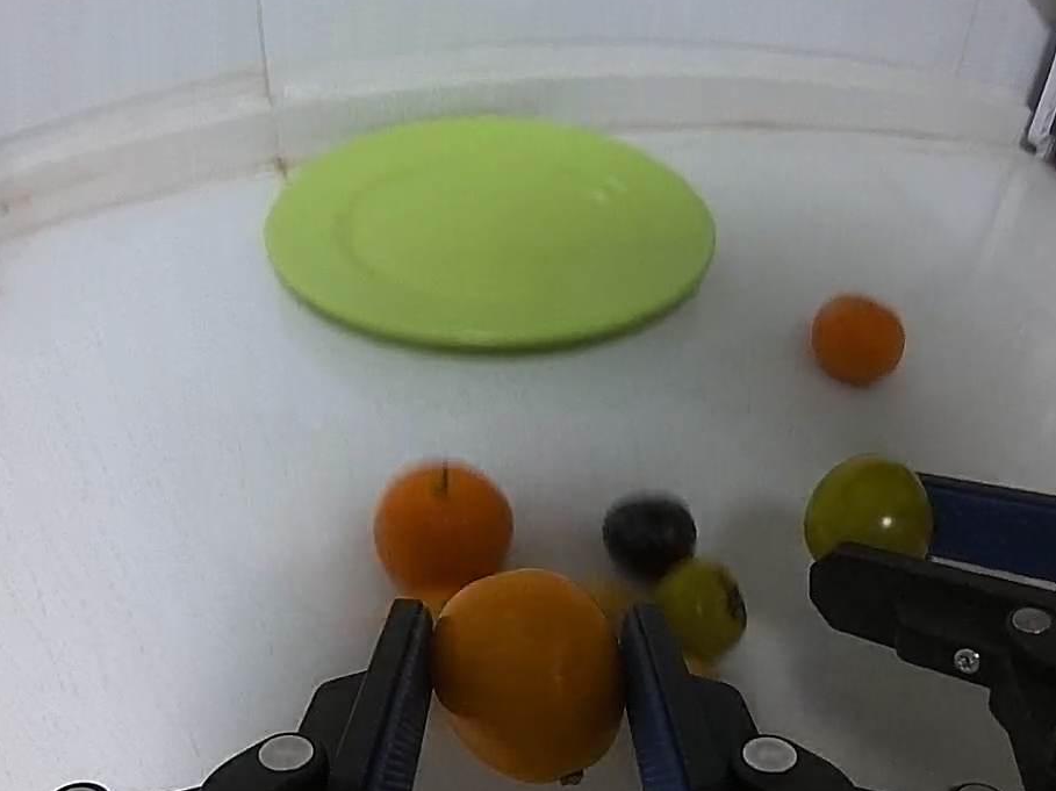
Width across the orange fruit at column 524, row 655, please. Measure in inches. ~1.2 in
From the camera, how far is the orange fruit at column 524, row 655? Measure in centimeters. ~10.6 cm
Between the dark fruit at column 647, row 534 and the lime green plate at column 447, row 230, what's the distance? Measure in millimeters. ~205 mm
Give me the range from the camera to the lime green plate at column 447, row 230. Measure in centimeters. ~34.2 cm
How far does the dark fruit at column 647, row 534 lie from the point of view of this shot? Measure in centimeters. ~20.2 cm
